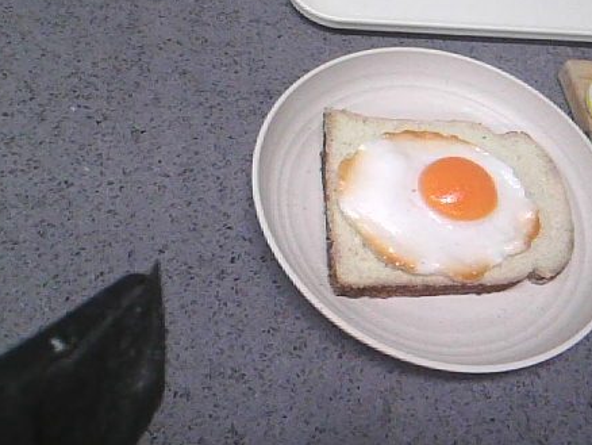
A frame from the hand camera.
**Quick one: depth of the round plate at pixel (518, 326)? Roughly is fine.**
33 centimetres

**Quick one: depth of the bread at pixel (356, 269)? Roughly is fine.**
31 centimetres

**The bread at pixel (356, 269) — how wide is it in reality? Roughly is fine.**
13 centimetres

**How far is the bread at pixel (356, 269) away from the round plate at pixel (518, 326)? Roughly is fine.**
9 centimetres

